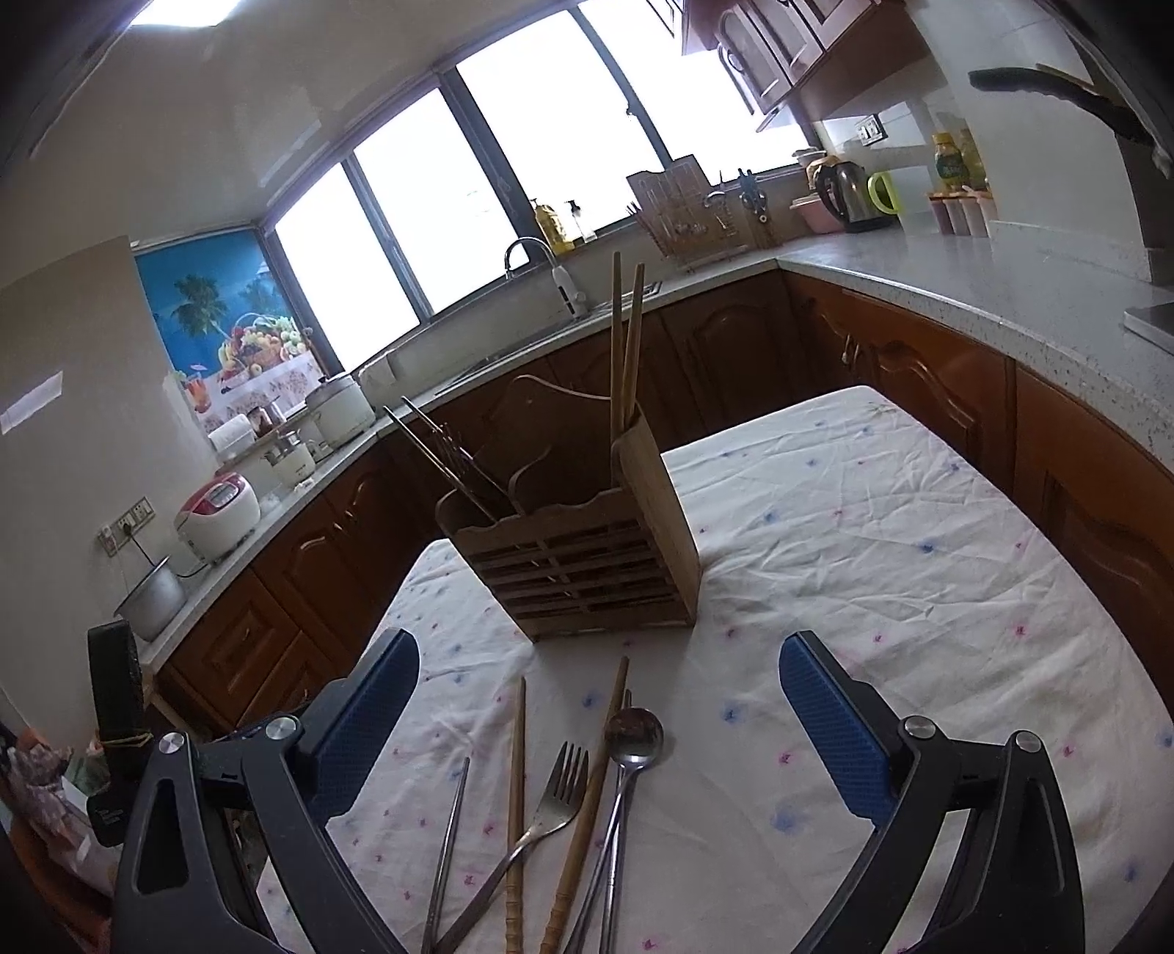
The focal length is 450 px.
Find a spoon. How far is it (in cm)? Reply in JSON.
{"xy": [633, 733], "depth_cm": 22.4}
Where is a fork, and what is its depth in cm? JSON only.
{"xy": [564, 793], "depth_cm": 22.2}
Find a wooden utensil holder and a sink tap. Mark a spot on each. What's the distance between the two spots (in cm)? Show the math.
Wooden utensil holder: pixel (613, 561), depth ≈ 28.1 cm
Sink tap: pixel (577, 303), depth ≈ 155.1 cm
Offset in the image plane ≈ 77.6 cm
Depth offset = 155.1 - 28.1 = 127.0 cm
Total distance = √(offset in the image plane² + depth offset²) = √(77.6² + 127.0²) = 148.8 cm
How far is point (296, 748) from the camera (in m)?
0.059
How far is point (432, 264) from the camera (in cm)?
182.7
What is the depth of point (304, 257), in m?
1.816
